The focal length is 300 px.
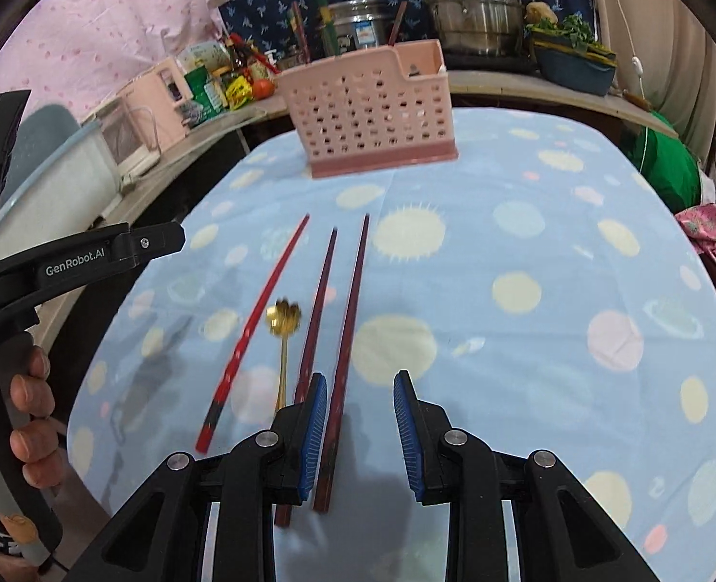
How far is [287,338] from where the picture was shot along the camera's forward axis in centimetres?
20.6

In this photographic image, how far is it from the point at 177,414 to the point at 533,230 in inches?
12.62

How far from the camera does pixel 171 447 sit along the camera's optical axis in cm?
16.6

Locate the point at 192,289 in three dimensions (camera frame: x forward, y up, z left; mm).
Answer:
(277, 3, 172)

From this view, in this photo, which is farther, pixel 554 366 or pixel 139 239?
pixel 554 366

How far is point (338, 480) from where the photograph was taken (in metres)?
0.135

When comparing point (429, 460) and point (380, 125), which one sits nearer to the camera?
point (429, 460)

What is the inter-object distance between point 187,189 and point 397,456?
0.701 metres

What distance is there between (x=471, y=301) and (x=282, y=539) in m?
0.188

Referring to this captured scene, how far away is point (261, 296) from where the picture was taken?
0.241 m

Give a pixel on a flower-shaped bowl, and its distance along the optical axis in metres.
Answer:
(283,322), 0.209 metres

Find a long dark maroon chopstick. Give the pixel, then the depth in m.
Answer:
(345, 342), 0.192 m

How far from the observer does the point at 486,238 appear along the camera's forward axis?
0.723 ft

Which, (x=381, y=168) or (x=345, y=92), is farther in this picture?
(x=381, y=168)

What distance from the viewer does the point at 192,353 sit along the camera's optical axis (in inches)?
8.65

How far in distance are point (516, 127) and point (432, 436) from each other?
0.466 m

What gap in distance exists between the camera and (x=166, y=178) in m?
0.409

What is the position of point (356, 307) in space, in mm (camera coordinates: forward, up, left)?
(209, -11, 1)

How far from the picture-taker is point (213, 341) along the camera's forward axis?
222 mm
